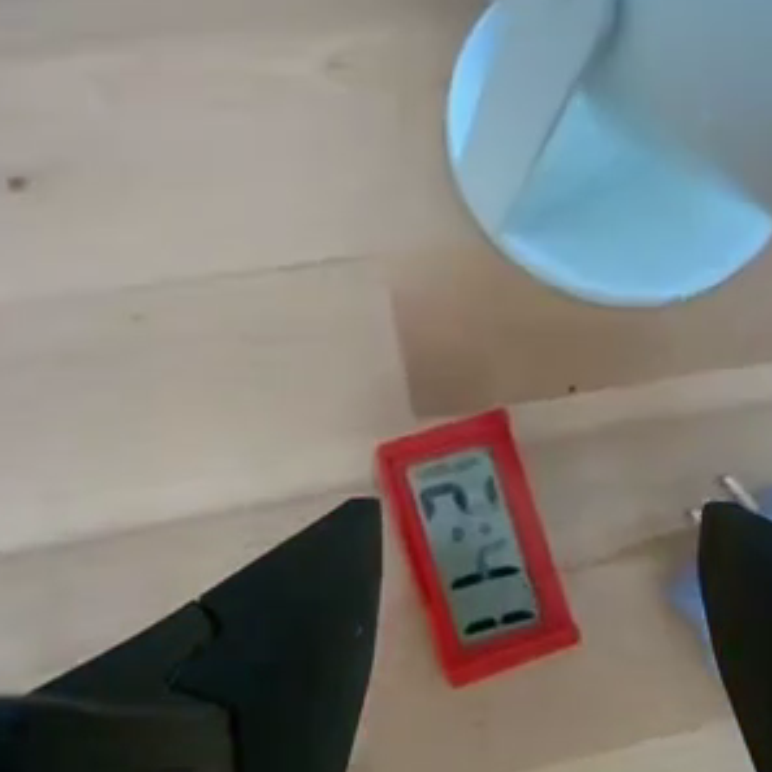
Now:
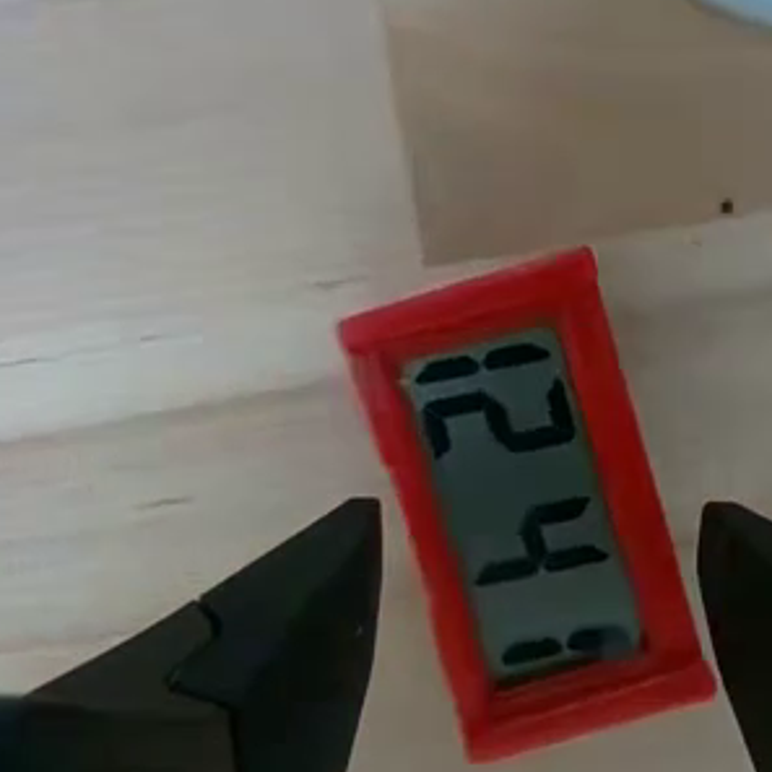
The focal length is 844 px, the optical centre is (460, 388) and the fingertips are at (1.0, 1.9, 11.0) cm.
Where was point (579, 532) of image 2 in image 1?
[505, 558]
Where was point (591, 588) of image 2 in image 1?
[511, 589]
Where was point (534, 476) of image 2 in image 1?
[480, 528]
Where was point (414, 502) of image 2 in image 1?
[415, 543]
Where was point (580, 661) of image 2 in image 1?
[507, 630]
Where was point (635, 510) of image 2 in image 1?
[534, 546]
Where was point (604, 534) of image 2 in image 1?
[518, 558]
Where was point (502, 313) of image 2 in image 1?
[462, 440]
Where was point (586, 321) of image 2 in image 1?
[504, 445]
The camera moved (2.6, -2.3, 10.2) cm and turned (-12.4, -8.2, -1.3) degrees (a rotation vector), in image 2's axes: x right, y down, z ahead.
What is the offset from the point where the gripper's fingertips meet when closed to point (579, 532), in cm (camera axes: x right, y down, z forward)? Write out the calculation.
Match in image 1: (505, 558)
Lens distortion: small
Corrected for the turn = (505, 558) rotated by (12.4, 8.2, 1.3) degrees = (624, 376)
Disparity in y = 376 - 532 = -156 px
Pixels from centre = 376 - 388 = -12 px
Depth = (focal length * move down - pixels from centre * move ahead) / disparity = (844 * (-2.3) - (-12) * 10.2) / (-156) = (-1941.2 - (-122.4)) / (-156) = -1818.8 / (-156) = 11.7 cm
Right of the camera = (x - centre x) * depth / focal length = (579 - 460) * 11.7 / 844 = 1.6 cm
Down from the camera = (y - centre y) * depth / focal length = (532 - 388) * 11.7 / 844 = 2.0 cm
Offset = (right, down, depth) - fingertips = (1.6, 2.0, 11.7) - (1.0, 1.9, 11.0) = (0.6, 0.1, 0.7) cm
Between the fingers? maybe
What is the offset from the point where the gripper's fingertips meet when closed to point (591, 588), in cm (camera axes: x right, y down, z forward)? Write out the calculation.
Match in image 1: (511, 589)
Lens distortion: small
Corrected for the turn = (511, 589) rotated by (12.4, 8.2, 1.3) degrees = (629, 407)
Disparity in y = 407 - 588 = -181 px
Pixels from centre = 407 - 388 = 19 px
Depth = (focal length * move down - pixels from centre * move ahead) / disparity = (844 * (-2.3) - 19 * 10.2) / (-181) = (-1941.2 - 193.8) / (-181) = -2135 / (-181) = 11.8 cm
Right of the camera = (x - centre x) * depth / focal length = (591 - 460) * 11.8 / 844 = 1.8 cm
Down from the camera = (y - centre y) * depth / focal length = (588 - 388) * 11.8 / 844 = 2.8 cm
Offset = (right, down, depth) - fingertips = (1.8, 2.8, 11.8) - (1.0, 1.9, 11.0) = (0.8, 0.9, 0.8) cm
Between the fingers? maybe
